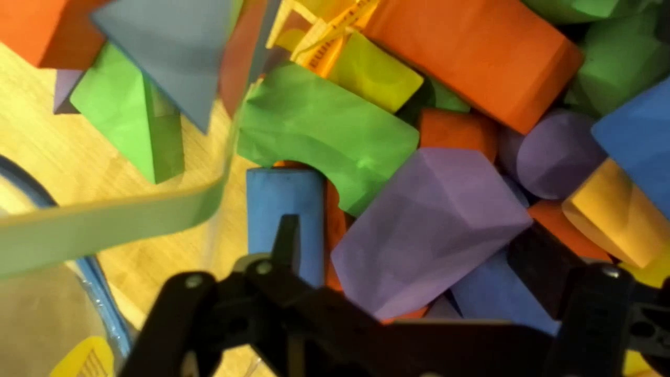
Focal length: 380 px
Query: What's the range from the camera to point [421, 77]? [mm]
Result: around 162 mm
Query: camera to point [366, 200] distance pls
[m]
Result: around 0.177 m
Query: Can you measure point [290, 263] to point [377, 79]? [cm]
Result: around 9.7 cm
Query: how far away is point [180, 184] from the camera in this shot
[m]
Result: around 0.273 m
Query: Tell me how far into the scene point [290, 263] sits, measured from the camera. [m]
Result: around 0.124 m
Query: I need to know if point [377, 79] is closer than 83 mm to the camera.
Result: no
